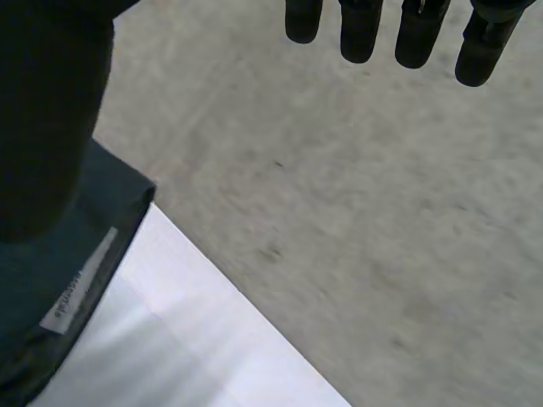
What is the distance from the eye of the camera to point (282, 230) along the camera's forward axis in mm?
558

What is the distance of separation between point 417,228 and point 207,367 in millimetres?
297

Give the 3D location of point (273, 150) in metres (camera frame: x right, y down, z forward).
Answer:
(0.002, -0.071, 0.553)

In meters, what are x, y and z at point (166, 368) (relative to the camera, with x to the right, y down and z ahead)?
(-0.096, 0.151, 0.374)

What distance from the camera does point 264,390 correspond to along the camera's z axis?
436 millimetres

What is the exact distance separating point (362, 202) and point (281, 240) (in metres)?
0.121

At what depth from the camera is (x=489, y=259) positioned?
48.4 centimetres

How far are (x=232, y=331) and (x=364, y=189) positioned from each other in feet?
0.790

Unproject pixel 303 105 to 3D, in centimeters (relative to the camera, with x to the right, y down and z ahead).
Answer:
(4.2, -12.9, 53.6)

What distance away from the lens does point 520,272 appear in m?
0.475

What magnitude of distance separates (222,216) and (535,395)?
0.456 meters

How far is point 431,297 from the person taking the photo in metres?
0.508

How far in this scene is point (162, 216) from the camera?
1.911 feet

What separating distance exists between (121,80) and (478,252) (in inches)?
21.53

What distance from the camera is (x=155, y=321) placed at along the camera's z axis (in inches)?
16.30

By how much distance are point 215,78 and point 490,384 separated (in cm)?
53.8

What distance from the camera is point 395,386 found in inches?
20.93

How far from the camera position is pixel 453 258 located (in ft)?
1.628
